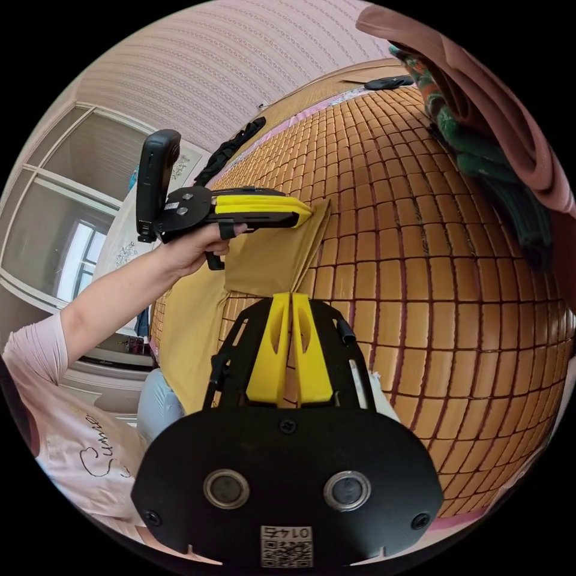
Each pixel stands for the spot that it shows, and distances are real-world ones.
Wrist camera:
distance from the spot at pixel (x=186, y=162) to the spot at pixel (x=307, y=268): 1.76 m
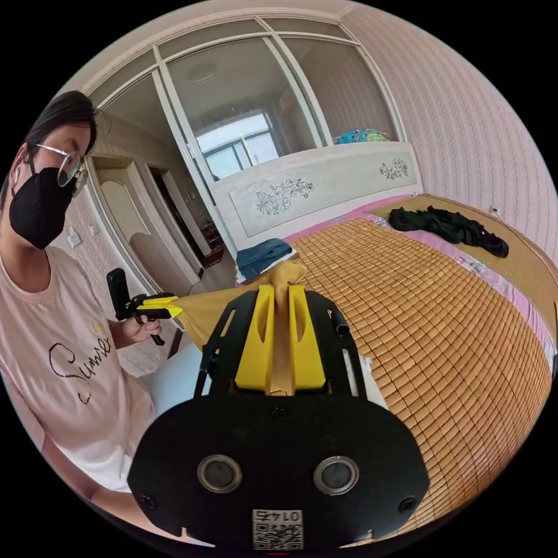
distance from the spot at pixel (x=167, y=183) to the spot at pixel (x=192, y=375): 3.65 m
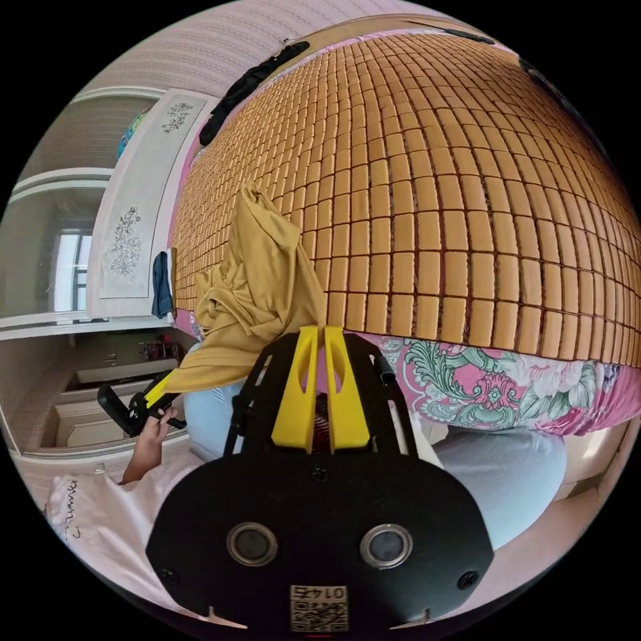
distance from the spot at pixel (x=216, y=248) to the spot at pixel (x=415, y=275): 0.39 m
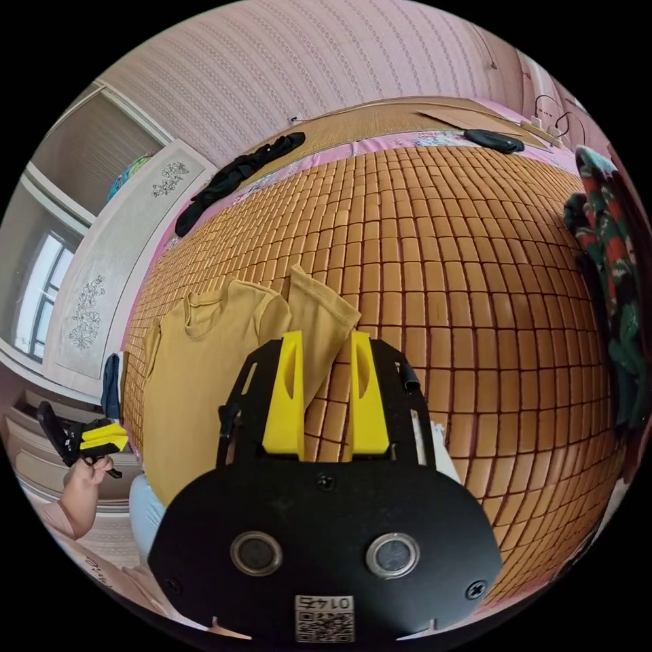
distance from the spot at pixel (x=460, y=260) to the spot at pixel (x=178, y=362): 0.48 m
